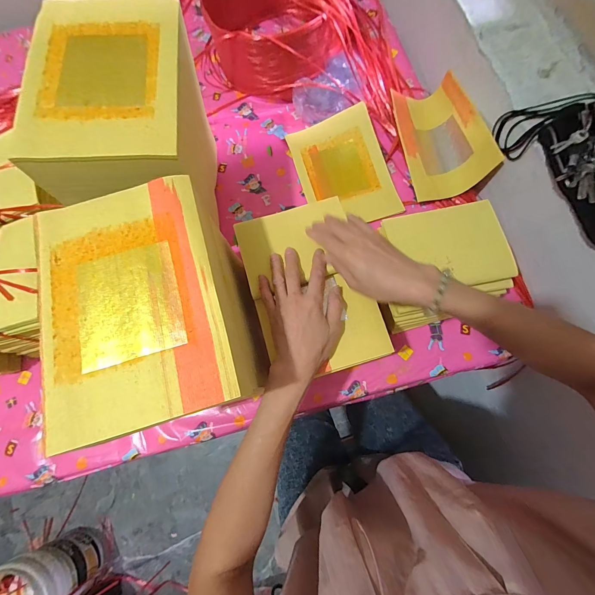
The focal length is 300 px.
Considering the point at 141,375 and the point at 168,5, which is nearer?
the point at 141,375

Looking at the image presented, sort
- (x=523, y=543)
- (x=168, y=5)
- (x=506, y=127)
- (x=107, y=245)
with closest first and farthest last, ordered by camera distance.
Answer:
(x=523, y=543), (x=107, y=245), (x=168, y=5), (x=506, y=127)

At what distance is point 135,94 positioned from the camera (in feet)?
1.070

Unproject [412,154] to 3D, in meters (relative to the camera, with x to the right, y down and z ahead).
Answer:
(0.212, -0.264, 0.553)

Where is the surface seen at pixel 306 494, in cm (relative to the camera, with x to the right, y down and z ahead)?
(1.7, 35.8, 54.4)

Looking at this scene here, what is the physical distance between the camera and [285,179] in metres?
0.581

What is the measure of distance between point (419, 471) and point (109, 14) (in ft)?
2.130

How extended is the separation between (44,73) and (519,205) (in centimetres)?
64.9

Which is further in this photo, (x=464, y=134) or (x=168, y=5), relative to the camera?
(x=464, y=134)

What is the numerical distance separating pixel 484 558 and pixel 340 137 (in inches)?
24.55

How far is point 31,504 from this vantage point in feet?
3.684

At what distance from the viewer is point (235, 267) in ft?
1.526

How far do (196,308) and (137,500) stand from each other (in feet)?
4.032

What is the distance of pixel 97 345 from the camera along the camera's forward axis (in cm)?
26.4

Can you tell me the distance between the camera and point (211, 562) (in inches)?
11.69

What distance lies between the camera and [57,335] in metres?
0.267

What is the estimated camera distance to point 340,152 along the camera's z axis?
582 mm

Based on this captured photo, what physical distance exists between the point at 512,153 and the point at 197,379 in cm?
55.2

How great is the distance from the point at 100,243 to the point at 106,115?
0.463 feet

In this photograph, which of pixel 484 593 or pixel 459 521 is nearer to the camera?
pixel 484 593

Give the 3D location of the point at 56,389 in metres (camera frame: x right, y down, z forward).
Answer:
(-0.203, 0.077, 0.251)

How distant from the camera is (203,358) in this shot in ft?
0.850

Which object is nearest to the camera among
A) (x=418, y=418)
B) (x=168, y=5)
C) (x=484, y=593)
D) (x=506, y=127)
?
(x=484, y=593)
